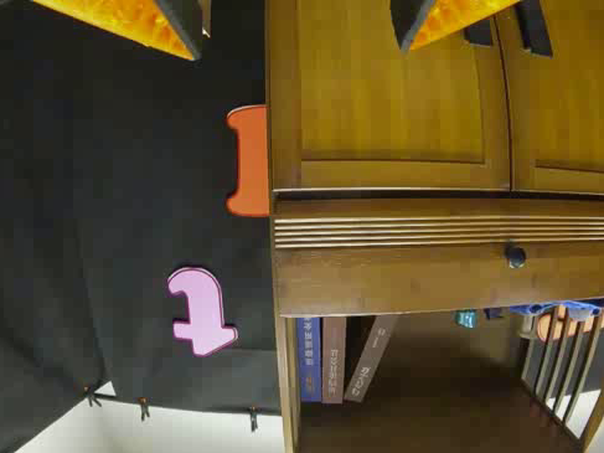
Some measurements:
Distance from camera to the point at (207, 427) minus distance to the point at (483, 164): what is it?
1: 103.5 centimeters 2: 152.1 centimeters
2
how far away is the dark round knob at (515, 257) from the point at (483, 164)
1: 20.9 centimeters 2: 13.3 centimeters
2
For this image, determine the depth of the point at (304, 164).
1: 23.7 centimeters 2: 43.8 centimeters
2
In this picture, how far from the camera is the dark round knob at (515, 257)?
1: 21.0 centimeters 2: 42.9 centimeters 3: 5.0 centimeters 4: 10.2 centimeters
2
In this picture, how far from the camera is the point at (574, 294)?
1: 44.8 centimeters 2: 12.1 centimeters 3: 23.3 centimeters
1
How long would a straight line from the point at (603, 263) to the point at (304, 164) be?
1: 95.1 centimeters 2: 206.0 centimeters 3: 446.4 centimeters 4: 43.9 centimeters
4
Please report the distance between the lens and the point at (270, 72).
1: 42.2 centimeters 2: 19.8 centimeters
1
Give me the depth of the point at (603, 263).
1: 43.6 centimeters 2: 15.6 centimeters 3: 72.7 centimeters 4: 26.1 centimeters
1
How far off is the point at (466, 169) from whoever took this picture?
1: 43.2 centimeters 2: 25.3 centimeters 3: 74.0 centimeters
1
